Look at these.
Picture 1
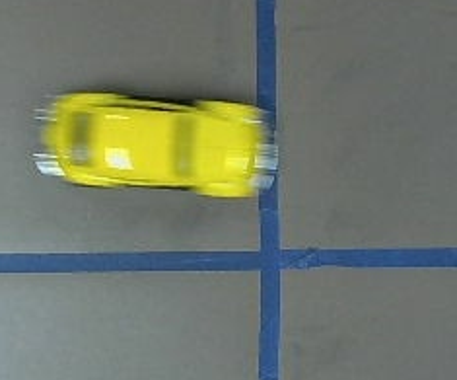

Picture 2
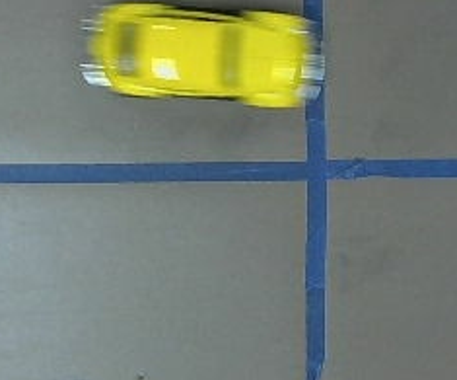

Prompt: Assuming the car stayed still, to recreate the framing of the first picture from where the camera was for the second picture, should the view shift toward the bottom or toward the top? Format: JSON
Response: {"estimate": "toward the top"}

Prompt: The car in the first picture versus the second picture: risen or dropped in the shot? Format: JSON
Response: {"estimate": "dropped"}

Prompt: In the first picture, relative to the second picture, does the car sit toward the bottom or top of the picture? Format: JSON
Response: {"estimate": "bottom"}

